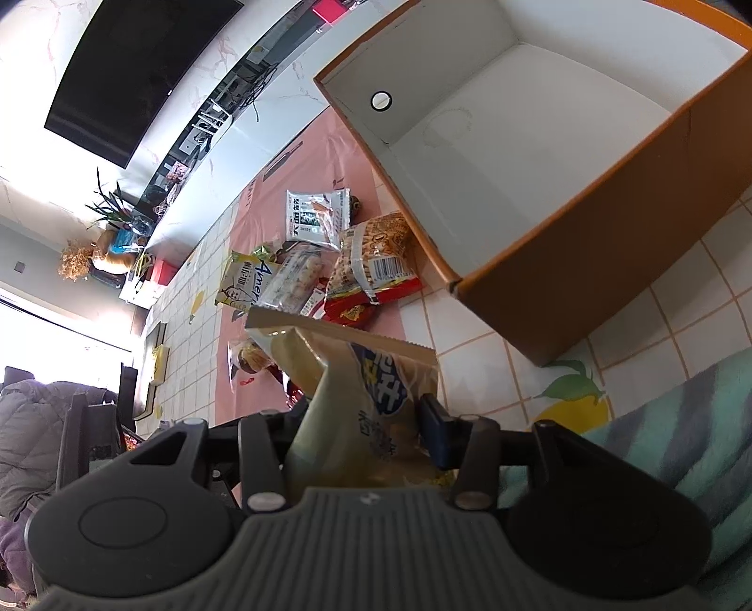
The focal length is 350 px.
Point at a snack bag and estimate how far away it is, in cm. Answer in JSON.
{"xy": [372, 270], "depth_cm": 25.2}
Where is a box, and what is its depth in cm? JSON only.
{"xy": [554, 149], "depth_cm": 22.5}
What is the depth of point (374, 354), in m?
0.112
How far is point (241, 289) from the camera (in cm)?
38.0
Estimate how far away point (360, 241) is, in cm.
25.9
